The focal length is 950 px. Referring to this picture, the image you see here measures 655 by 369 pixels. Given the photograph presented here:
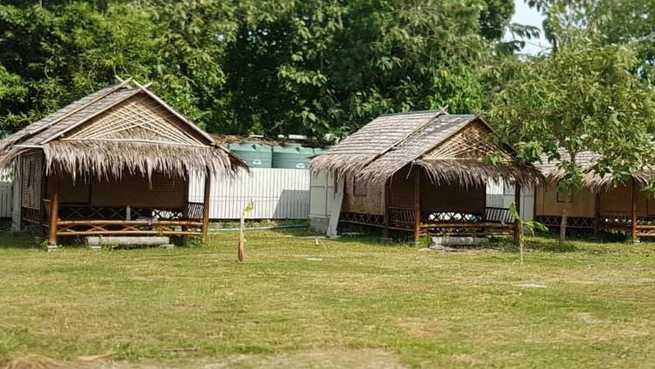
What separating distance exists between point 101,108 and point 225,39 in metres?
10.9

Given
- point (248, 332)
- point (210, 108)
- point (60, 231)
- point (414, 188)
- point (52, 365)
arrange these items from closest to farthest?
point (52, 365) < point (248, 332) < point (60, 231) < point (414, 188) < point (210, 108)

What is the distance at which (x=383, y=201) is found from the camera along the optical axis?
22.0 m

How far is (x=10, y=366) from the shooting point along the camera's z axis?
7227mm

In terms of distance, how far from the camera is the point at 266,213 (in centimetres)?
2587

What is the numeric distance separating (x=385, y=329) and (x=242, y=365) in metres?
2.03

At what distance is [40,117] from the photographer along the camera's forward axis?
2371 cm

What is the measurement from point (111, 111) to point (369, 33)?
43.6ft

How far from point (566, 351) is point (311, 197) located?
16.7 metres

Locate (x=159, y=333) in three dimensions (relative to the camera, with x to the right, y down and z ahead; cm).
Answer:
(-149, 134, 873)

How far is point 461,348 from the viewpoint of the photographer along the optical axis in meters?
8.16

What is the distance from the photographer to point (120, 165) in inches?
695

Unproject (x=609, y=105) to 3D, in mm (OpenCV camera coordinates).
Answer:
(5605, -1569, 18512)

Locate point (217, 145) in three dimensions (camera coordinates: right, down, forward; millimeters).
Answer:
(-2105, -761, 18680)

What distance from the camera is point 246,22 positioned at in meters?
29.5

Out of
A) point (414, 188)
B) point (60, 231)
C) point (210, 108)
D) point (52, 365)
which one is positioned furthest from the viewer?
point (210, 108)

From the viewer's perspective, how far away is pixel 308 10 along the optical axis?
30.9m

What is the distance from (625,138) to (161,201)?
953cm

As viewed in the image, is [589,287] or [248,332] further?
[589,287]

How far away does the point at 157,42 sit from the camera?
24.8m

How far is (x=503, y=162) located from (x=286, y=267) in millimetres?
7238

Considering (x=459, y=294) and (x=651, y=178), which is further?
(x=651, y=178)

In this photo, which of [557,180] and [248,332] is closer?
[248,332]
